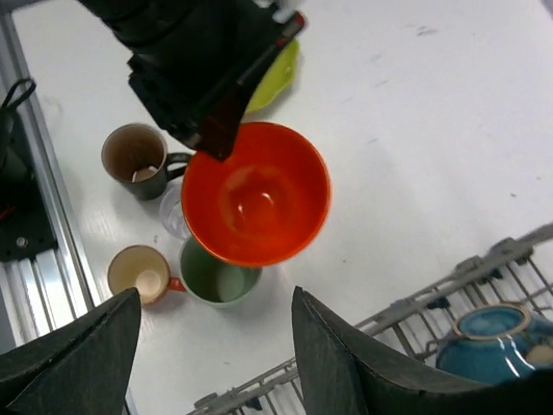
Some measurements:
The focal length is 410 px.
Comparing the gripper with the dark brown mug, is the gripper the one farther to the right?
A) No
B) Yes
B

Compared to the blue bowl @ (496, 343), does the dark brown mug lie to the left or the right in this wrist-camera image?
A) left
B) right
A

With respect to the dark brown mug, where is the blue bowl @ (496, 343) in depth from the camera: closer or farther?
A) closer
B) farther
A

